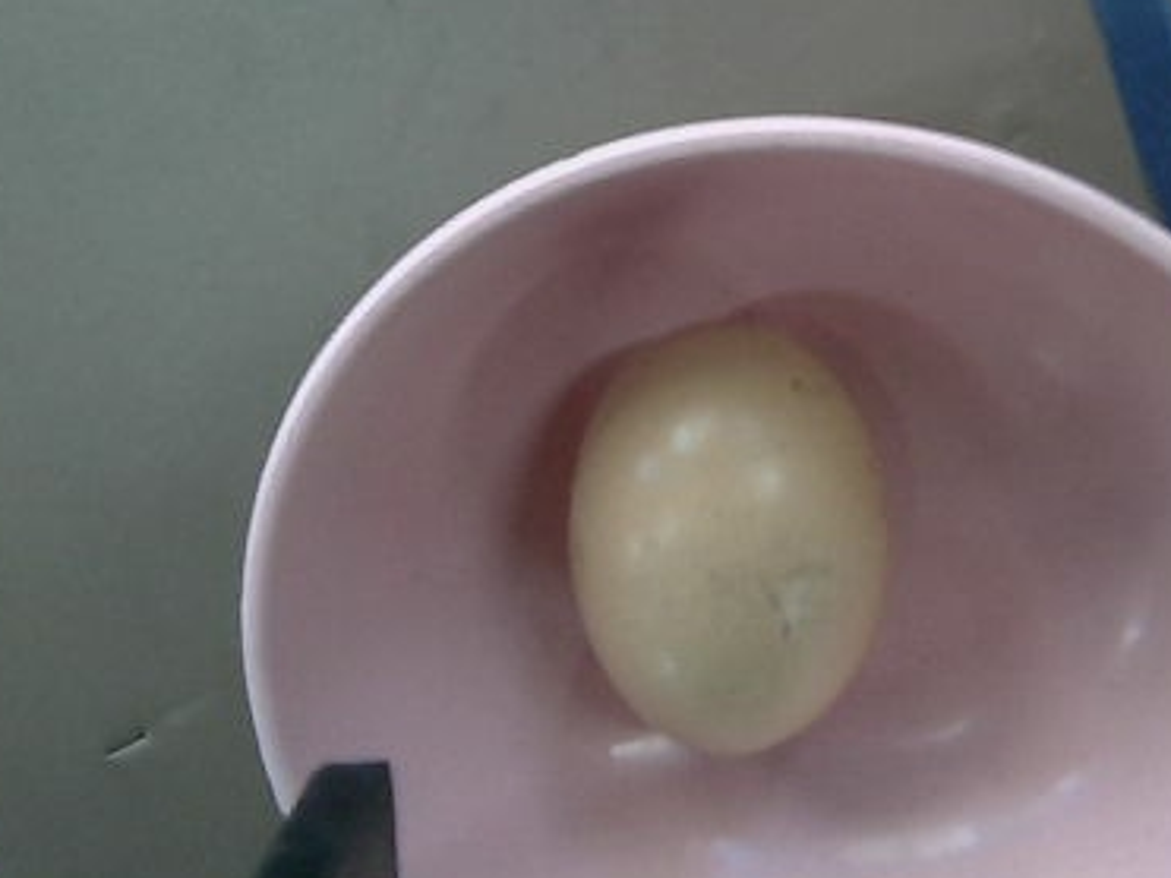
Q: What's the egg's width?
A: 4.2 cm
